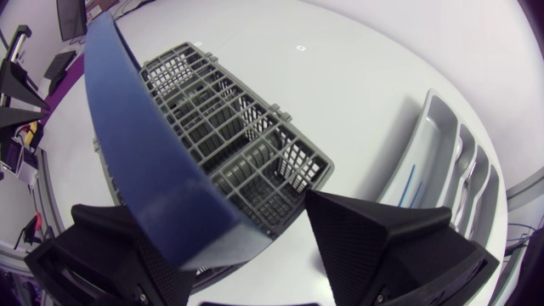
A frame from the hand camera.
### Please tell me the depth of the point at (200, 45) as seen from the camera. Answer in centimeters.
roughly 38.7 centimetres

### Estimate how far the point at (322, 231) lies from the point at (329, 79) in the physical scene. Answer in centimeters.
roughly 30.2 centimetres

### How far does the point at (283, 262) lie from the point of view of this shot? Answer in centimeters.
roughly 19.8 centimetres

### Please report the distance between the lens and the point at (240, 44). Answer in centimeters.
roughly 37.9 centimetres

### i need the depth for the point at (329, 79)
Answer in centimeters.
roughly 32.6 centimetres

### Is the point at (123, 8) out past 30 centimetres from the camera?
yes

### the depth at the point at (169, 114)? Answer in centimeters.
roughly 15.0 centimetres

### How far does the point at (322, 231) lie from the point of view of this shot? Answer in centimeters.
roughly 8.6 centimetres

